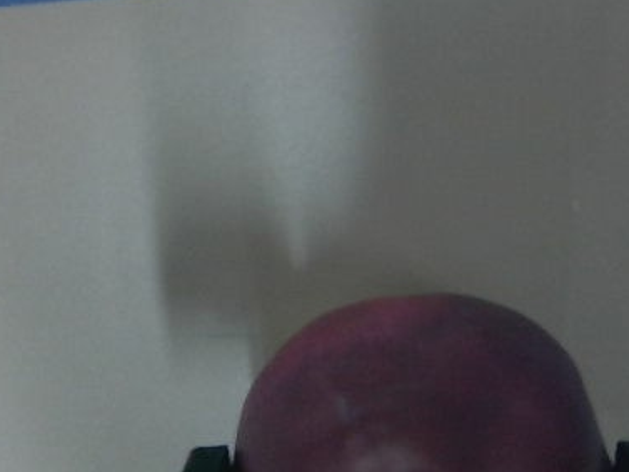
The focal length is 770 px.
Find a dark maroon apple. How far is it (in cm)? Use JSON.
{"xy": [419, 447], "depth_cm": 13.1}
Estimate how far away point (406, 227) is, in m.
0.174
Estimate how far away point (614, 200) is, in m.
0.171
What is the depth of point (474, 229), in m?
0.174
